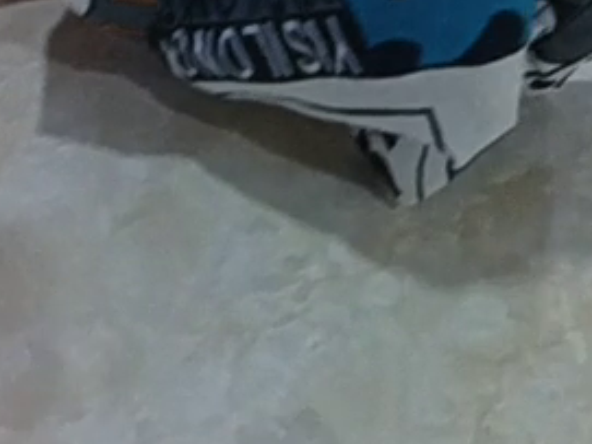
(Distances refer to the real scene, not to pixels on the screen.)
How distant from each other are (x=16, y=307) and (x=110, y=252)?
38 millimetres

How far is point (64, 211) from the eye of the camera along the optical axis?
26.0 centimetres

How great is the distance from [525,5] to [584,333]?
128mm

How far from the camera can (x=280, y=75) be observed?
0.219m

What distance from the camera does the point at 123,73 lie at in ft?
0.977

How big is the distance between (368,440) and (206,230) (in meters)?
0.091

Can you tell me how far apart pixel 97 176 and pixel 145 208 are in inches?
0.95

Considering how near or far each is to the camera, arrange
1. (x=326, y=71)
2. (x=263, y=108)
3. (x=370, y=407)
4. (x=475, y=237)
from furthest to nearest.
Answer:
1. (x=263, y=108)
2. (x=475, y=237)
3. (x=370, y=407)
4. (x=326, y=71)

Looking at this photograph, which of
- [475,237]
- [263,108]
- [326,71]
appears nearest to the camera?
[326,71]

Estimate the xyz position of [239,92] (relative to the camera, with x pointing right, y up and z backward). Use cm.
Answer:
(-1.9, 4.2, -24.4)

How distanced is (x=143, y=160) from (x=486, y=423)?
153mm

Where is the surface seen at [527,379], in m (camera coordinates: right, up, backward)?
(0.076, -0.053, -0.236)

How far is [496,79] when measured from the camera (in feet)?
0.626

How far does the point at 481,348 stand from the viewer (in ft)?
0.793

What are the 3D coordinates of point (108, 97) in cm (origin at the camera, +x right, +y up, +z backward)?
(-7.6, 4.9, -29.1)

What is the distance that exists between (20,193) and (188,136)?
0.068 metres

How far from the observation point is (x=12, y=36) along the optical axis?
1.004ft

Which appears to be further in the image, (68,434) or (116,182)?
(116,182)

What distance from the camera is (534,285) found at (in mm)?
256

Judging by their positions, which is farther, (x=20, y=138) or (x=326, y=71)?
(x=20, y=138)

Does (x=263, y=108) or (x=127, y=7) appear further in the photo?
(x=263, y=108)

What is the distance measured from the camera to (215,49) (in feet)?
0.751

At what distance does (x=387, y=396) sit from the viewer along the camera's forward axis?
0.755 feet
